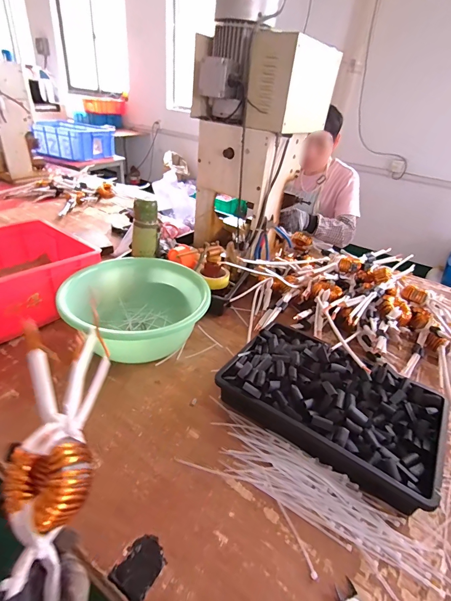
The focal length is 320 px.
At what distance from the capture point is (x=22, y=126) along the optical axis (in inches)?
60.93

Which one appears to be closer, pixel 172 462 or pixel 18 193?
pixel 172 462

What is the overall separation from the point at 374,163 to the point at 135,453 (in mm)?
2656

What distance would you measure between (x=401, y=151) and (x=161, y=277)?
2.35m

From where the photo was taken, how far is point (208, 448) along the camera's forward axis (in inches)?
20.88

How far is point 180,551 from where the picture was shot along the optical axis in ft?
1.34

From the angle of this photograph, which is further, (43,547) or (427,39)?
(427,39)

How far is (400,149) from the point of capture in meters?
2.38

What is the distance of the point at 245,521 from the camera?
44.7 cm

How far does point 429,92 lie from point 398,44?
1.230ft

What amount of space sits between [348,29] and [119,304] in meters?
2.38

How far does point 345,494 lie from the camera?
48.1 cm

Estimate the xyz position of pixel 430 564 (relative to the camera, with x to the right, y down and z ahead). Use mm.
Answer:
(264, 341, 421)

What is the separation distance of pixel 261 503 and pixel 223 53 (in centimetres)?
100.4

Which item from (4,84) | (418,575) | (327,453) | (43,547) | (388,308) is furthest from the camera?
(4,84)

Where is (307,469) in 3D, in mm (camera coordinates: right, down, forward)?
(127, 262, 502)

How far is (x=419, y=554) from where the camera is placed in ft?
1.41

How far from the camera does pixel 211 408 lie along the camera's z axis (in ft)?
1.95

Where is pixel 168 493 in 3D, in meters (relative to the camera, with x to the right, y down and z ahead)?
(-0.082, 0.277, 0.465)

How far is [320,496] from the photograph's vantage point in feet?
1.56

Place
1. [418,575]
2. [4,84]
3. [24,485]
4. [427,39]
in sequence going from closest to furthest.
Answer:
[24,485], [418,575], [4,84], [427,39]

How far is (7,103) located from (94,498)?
173.6 centimetres

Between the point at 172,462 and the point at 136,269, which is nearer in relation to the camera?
the point at 172,462
